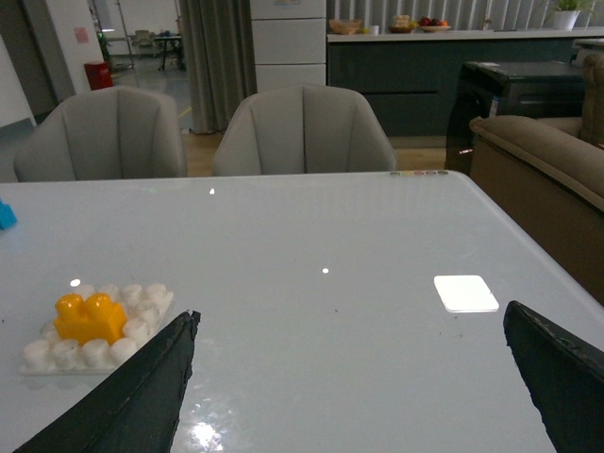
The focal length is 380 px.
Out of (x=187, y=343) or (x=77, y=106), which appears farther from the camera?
(x=77, y=106)

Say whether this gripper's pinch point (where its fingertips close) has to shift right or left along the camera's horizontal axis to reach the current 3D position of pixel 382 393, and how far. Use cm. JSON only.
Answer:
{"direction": "right", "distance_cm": 7.3}

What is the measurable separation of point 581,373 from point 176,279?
1.746 feet

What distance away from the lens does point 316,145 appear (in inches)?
40.02

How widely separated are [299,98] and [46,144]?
67.8 centimetres

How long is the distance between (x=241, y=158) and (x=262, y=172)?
0.297 ft

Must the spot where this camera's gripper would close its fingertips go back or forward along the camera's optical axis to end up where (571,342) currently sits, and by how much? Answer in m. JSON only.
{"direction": "back", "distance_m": 0.021}

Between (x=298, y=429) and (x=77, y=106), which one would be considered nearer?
(x=298, y=429)

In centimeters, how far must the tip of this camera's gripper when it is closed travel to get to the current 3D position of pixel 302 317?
38.3

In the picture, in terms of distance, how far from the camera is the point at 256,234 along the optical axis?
0.661 metres

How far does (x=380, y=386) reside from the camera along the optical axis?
15.03 inches

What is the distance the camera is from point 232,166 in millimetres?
939

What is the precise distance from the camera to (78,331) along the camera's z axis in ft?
1.304

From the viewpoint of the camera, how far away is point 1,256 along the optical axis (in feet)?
2.014

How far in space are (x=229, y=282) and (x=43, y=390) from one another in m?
0.242

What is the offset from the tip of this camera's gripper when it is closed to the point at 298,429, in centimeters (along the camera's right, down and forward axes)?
(-1.1, 16.0, 24.3)

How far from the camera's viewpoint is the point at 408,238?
639 millimetres

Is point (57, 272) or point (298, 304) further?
point (57, 272)

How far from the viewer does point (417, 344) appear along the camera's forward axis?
42.9cm

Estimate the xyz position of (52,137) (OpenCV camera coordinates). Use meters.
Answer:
(-0.658, -0.247, 0.980)

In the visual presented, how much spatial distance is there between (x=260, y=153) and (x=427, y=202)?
18.56 inches

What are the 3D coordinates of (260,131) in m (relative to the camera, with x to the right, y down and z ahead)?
(-0.110, -0.265, 1.002)

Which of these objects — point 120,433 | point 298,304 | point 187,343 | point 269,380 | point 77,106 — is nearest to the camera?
point 120,433

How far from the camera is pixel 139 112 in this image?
967 millimetres

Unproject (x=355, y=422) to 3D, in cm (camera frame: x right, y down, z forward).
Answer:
(4.9, 17.9, 34.9)

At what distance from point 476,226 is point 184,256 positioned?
0.505 meters

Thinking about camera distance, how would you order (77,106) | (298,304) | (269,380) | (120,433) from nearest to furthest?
(120,433) → (269,380) → (298,304) → (77,106)
